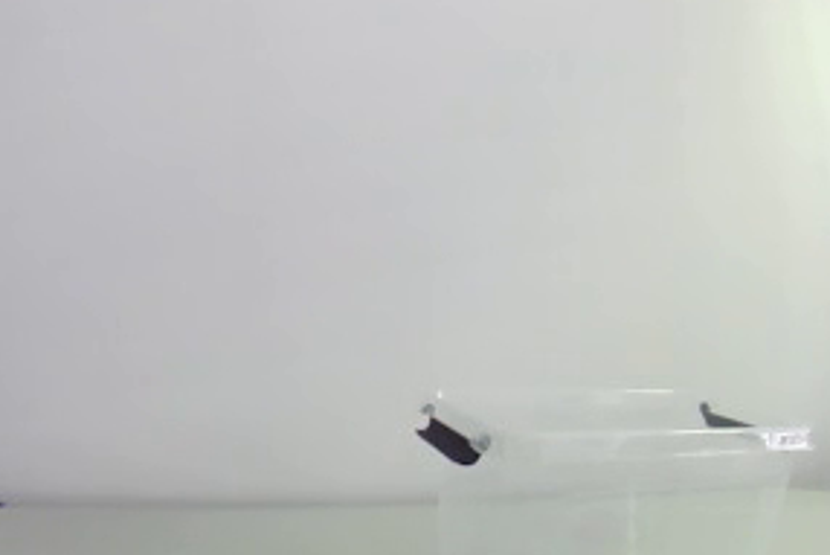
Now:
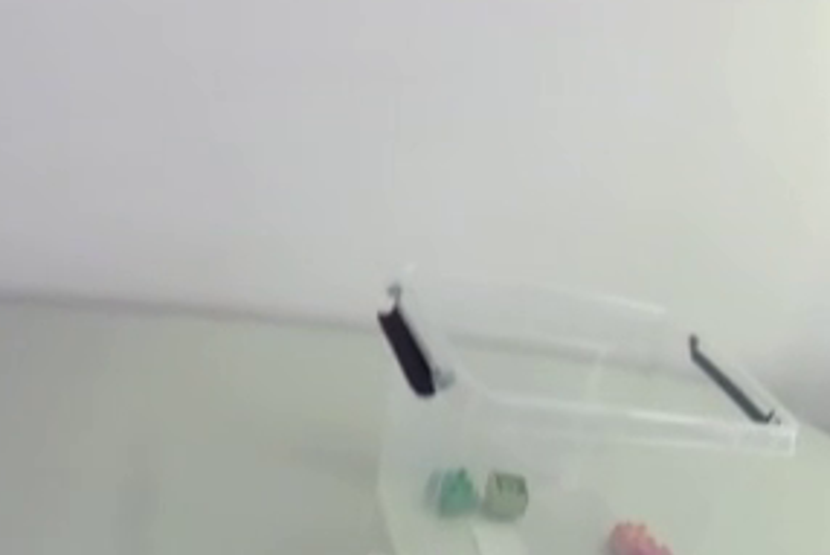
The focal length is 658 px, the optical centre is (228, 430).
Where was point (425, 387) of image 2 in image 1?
[467, 459]
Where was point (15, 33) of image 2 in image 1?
[70, 250]
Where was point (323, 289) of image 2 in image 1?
[373, 464]
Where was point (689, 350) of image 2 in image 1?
[702, 416]
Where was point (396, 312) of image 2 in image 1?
[432, 423]
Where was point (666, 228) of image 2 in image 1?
[671, 347]
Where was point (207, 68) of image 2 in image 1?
[241, 272]
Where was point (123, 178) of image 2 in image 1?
[175, 380]
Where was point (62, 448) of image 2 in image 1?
out of view
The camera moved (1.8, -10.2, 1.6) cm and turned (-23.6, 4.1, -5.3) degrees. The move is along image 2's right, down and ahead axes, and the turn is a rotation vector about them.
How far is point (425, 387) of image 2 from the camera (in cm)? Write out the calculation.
Match in image 1: (467, 459)
Lens distortion: too large to triangulate
Depth by eye ≈ 34.3 cm
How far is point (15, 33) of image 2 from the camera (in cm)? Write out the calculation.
Match in image 1: (70, 250)
Lens distortion: too large to triangulate
Depth by eye ≈ 57.5 cm
